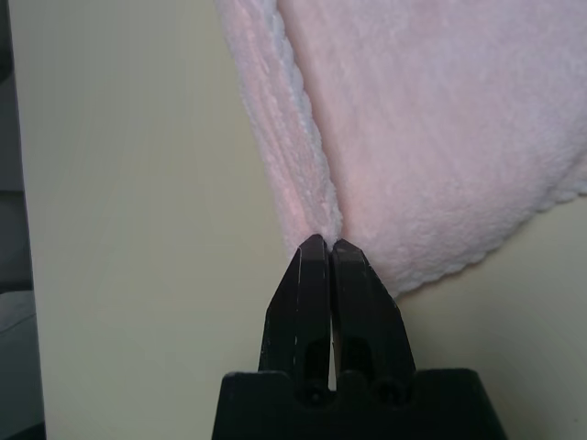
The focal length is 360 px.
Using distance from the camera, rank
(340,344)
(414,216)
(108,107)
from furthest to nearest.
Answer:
(108,107) → (414,216) → (340,344)

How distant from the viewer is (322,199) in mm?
131

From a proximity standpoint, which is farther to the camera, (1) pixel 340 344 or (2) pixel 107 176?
(2) pixel 107 176

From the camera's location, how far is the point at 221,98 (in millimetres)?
167

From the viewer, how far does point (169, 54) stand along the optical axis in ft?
0.57

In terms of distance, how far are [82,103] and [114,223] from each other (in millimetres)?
63

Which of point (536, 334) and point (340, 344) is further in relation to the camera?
point (536, 334)

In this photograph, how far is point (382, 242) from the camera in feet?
0.42

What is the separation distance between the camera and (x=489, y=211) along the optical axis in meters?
0.13

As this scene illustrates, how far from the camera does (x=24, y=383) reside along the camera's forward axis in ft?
0.50

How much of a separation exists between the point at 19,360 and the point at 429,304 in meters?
0.17

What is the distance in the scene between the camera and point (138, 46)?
175mm

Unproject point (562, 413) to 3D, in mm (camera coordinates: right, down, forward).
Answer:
(103, 72, 135)

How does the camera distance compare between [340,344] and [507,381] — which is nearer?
[340,344]

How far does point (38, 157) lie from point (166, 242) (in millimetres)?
77

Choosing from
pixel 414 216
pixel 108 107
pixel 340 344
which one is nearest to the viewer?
pixel 340 344

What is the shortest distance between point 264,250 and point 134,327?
0.215 feet

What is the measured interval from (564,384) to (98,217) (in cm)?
20.4

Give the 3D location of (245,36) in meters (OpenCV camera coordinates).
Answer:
(-0.017, -0.075, 0.146)

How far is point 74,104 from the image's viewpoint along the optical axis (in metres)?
0.17

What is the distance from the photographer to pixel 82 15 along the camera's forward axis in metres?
0.18

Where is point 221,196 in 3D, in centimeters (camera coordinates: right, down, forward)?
(-2.9, -1.1, 16.0)
